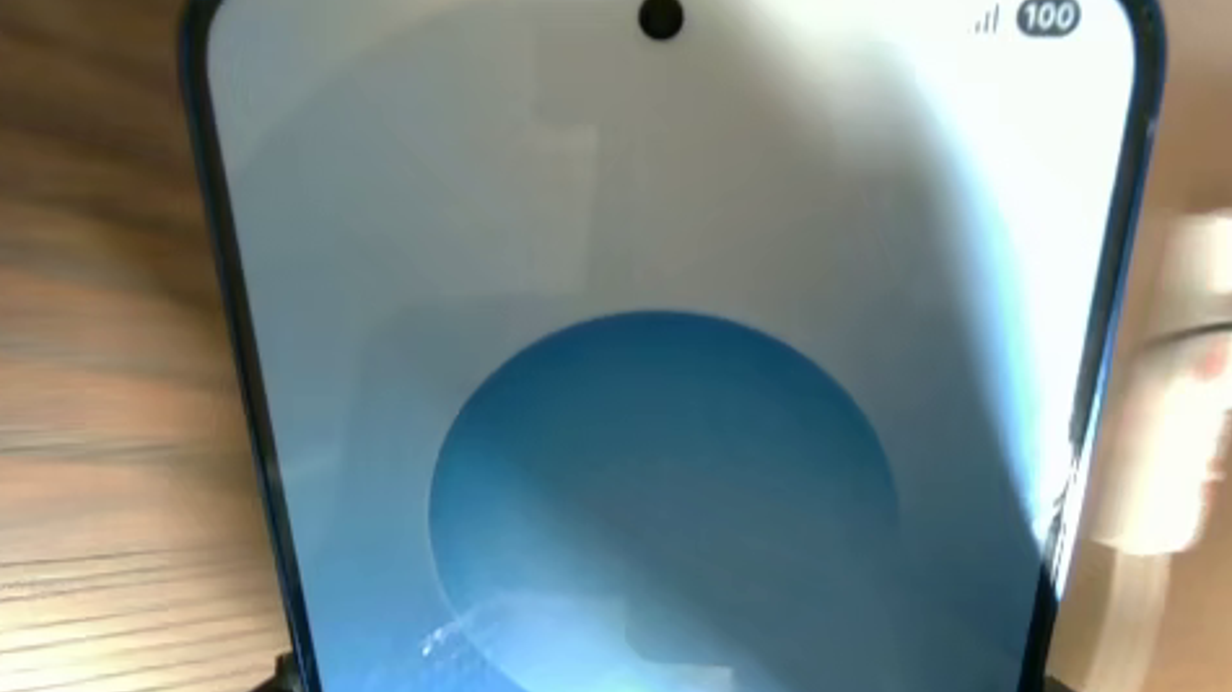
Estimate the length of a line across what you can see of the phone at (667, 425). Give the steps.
True span ≈ 7.3 cm
Edges: (252, 425), (1093, 425)
Span in the image = 1093 − 252 = 841 px
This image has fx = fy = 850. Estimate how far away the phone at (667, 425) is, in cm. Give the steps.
Depth = focal length × true span / span in the image = 850 × 7.3 / 841 = 7.4 cm
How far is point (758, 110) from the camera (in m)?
0.064
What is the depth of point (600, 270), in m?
0.069
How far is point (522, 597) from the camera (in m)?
0.079
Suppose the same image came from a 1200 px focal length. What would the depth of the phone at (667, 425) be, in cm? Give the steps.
Depth = focal length × true span / span in the image = 1200 × 7.3 / 841 = 10.4 cm
